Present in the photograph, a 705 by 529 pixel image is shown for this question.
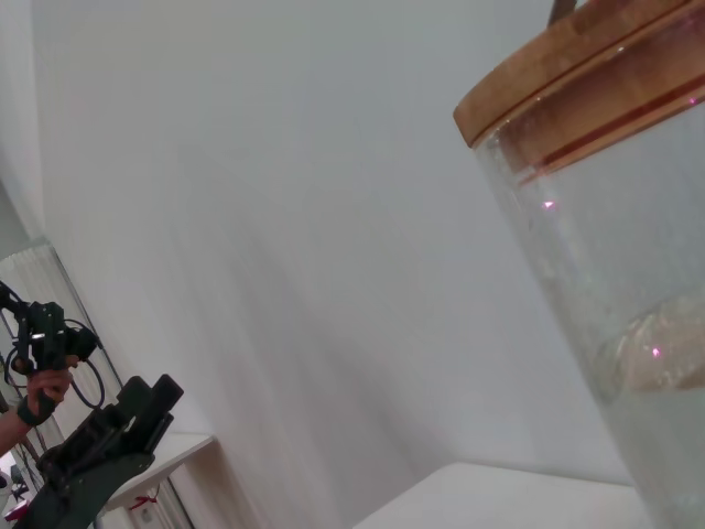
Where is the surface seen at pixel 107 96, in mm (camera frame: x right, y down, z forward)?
(-529, -356, 1411)

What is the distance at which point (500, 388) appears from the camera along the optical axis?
686 millimetres

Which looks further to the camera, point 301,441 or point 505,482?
point 301,441

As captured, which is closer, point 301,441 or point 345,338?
point 345,338

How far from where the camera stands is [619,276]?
209 mm

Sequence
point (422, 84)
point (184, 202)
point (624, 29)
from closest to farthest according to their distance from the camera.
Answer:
point (624, 29) → point (422, 84) → point (184, 202)

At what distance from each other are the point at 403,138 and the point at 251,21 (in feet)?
0.920

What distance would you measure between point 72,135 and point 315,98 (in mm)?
1282

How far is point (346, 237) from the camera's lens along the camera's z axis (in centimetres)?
82.0

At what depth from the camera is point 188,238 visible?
1340 millimetres

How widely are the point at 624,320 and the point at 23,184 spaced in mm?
3080

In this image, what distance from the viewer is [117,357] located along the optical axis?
8.688ft

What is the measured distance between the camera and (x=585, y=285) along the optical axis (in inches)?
8.43

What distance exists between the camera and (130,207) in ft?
5.277

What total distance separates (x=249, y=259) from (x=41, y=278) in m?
2.460

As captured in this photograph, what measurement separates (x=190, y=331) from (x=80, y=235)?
0.870m

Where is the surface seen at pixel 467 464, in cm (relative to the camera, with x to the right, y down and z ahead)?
(12.8, 23.6, 79.6)

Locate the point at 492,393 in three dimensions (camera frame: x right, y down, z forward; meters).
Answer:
(0.139, 0.134, 0.702)

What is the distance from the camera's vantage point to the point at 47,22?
1.572 metres

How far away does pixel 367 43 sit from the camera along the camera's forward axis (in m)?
0.640

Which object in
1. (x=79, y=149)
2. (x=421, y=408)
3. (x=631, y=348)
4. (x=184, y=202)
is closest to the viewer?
(x=631, y=348)

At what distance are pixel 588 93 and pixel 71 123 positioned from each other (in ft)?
5.968

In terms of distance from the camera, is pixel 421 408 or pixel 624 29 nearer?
pixel 624 29
